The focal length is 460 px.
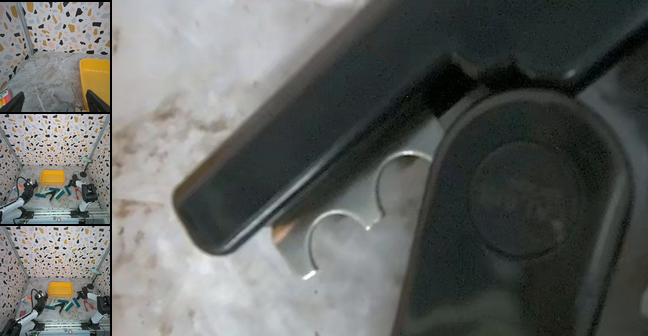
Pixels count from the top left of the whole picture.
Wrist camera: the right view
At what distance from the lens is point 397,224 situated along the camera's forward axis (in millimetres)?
103

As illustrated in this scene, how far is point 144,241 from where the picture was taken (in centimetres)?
13.3

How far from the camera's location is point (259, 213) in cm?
9.4

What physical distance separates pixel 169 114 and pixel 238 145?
43 mm

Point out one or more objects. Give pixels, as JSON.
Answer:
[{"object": "spread black pruning pliers", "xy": [515, 217]}]

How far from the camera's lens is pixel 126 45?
0.133m

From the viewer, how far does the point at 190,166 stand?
0.126 m

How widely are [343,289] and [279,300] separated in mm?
18

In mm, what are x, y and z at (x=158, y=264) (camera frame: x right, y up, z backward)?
(-58, -24, -131)

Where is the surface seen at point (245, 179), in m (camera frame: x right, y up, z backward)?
(-0.025, -0.002, -0.095)

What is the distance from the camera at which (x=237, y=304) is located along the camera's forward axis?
0.121 m

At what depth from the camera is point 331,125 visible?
86 millimetres

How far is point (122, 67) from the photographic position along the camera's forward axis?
134mm
